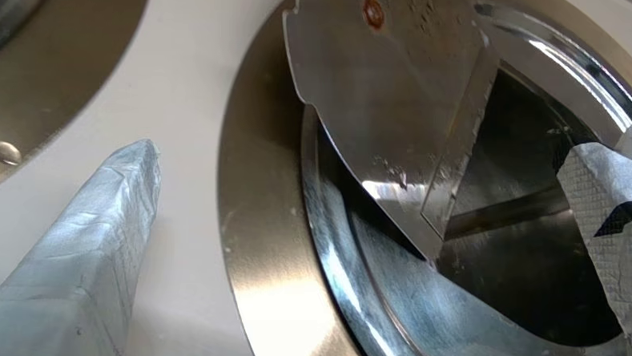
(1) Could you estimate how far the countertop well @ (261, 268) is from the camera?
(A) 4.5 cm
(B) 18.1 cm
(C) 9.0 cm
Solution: B
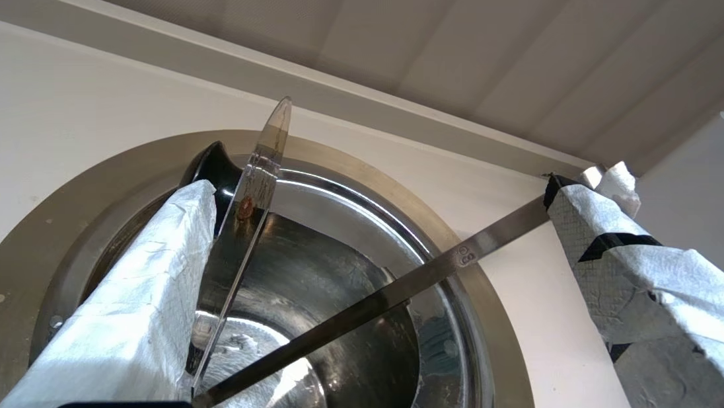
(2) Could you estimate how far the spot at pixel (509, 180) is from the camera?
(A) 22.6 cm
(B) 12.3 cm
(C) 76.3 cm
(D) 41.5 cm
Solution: D
